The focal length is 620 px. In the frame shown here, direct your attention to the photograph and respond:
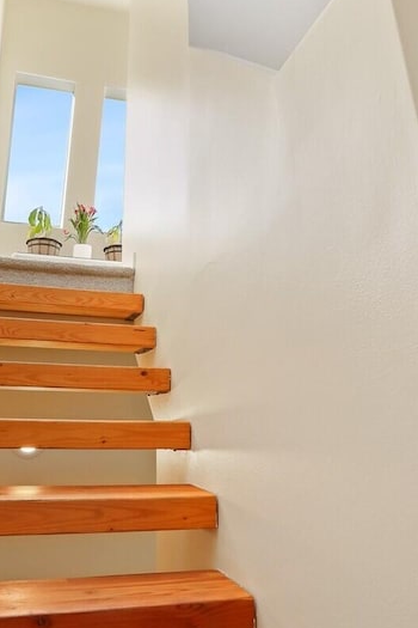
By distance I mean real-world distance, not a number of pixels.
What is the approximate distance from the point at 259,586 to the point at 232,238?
2.93ft

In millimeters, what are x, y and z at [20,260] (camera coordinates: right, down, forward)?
(-868, -252, 2817)

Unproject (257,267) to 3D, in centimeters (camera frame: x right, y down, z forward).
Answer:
(13, -13, 165)

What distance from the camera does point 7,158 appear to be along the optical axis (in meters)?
4.24

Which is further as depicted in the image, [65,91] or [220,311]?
[65,91]

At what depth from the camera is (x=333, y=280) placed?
1.22m

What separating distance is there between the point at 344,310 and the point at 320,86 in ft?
1.64

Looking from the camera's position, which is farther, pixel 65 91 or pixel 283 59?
pixel 65 91

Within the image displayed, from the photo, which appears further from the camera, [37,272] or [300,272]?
[37,272]

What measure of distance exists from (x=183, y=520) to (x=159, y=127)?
72.5 inches

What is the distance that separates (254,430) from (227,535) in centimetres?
31

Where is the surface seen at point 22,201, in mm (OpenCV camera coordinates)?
(-1344, -808, 4328)

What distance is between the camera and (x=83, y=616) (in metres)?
1.34

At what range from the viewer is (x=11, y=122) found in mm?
4221

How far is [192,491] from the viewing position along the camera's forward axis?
1.87m

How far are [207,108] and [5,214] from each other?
2.53 metres

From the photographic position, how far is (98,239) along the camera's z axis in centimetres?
437

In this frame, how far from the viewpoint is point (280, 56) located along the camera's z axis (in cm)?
247

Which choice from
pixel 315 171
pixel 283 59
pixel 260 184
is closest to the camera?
pixel 315 171

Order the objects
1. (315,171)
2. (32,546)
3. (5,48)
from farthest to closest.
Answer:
(5,48) > (32,546) > (315,171)

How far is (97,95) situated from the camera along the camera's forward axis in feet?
14.7

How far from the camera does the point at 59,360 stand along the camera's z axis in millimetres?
3245

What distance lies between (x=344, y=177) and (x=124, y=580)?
104 centimetres
